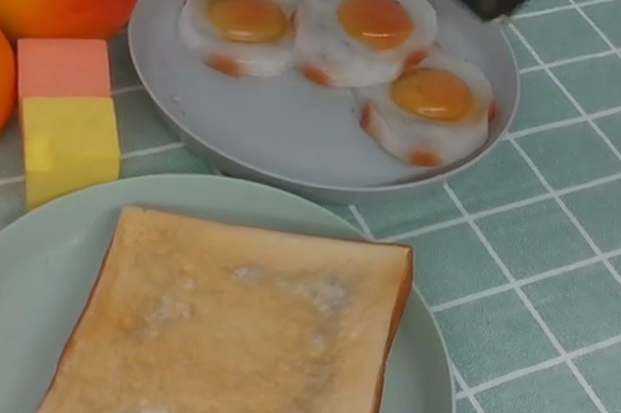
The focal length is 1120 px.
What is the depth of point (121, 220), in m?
0.41
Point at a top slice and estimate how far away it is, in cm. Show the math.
Pixel: (209, 407)
Opposite edges: (72, 337), (380, 395)
Size in pixels = √((380 - 72)² + (395 - 337)²) = 313 px
Actual size ≈ 10.4 cm
Depth = focal length × actual size / size in pixels = 1120 × 10.4 / 313 = 37.2 cm
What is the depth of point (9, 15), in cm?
46.4
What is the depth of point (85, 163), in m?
0.44
